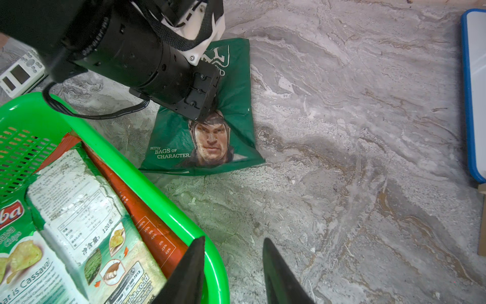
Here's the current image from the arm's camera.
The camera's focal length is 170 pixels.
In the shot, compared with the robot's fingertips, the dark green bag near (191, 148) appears higher.
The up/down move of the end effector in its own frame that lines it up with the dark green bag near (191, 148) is 3 centimeters down.
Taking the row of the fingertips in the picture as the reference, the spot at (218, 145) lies above it.
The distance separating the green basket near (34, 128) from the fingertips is 34 centimeters.
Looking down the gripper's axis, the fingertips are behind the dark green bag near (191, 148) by 18 centimeters.
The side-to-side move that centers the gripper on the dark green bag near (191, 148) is 7 centimeters left.
